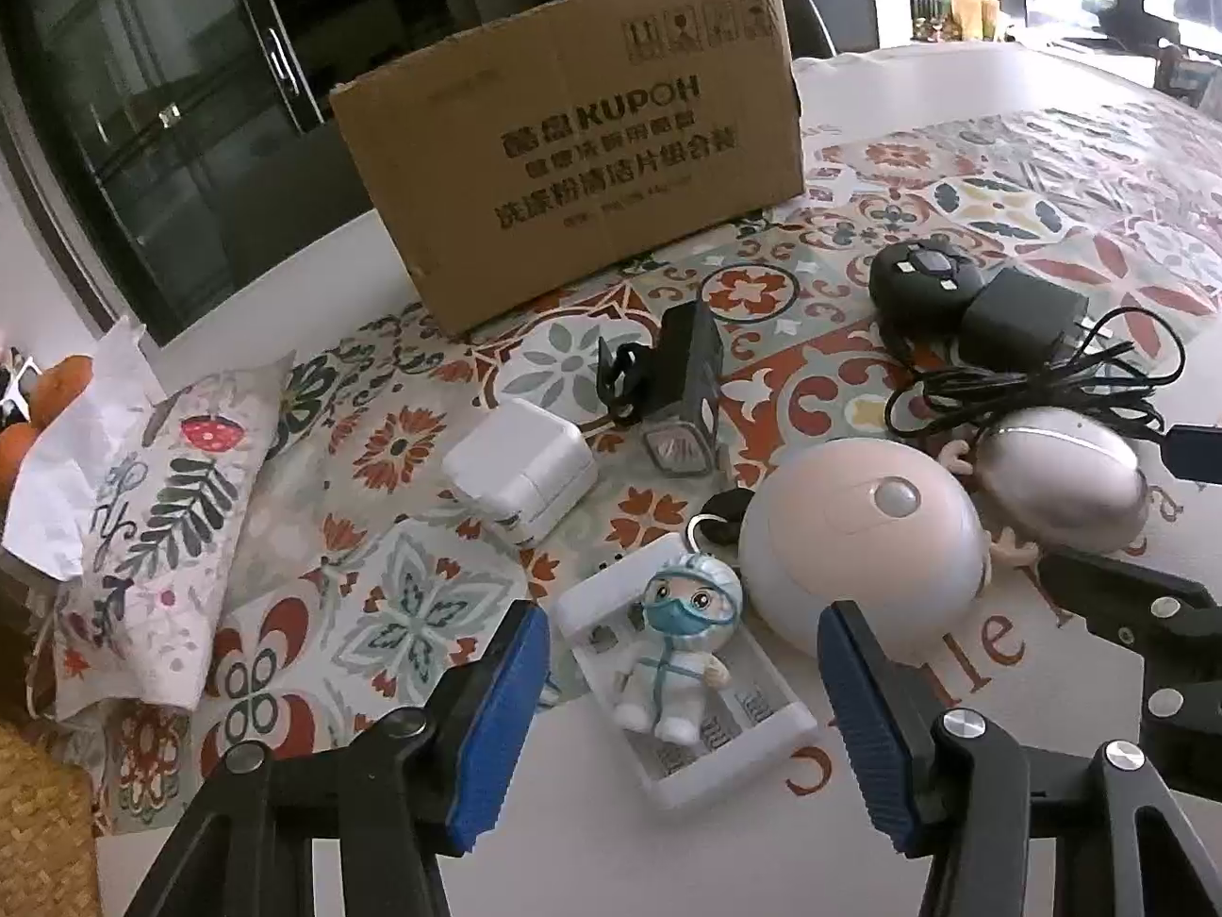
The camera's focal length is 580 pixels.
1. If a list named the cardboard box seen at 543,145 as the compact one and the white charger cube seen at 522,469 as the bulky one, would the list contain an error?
yes
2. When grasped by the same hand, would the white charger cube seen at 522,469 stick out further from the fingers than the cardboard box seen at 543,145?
no
